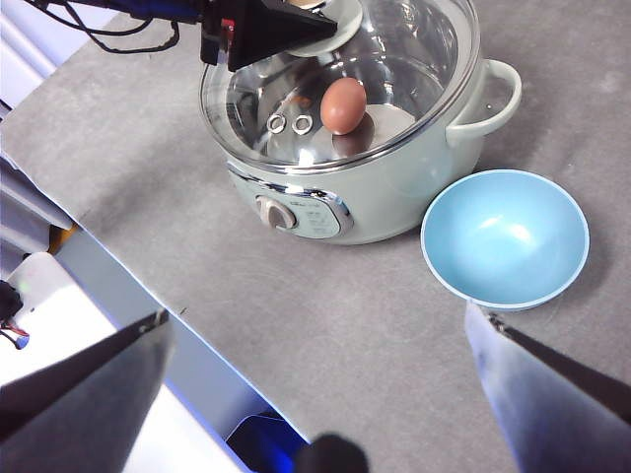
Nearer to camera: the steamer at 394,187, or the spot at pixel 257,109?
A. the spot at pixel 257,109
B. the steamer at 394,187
B
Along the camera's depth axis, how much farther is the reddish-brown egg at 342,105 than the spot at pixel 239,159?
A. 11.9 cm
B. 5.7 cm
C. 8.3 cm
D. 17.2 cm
B
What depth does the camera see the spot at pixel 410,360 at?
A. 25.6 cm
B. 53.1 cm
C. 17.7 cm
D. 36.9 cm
D
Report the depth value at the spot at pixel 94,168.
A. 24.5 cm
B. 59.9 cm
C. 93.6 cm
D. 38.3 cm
B
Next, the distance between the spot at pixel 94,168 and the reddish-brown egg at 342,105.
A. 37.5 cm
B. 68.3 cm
A
